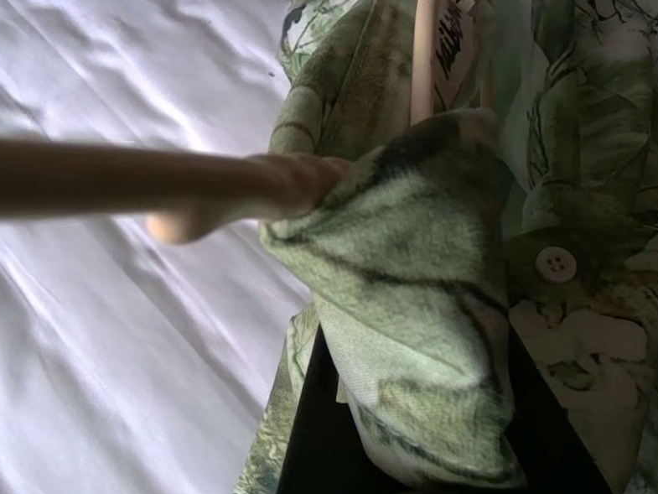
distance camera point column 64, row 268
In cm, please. approx. 30 centimetres
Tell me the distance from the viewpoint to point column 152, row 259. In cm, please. approx. 30 centimetres
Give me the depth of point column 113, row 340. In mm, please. approx. 286 millimetres
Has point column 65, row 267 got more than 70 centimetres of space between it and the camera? no
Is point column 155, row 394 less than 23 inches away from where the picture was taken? yes
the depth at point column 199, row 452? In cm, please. approx. 27 centimetres
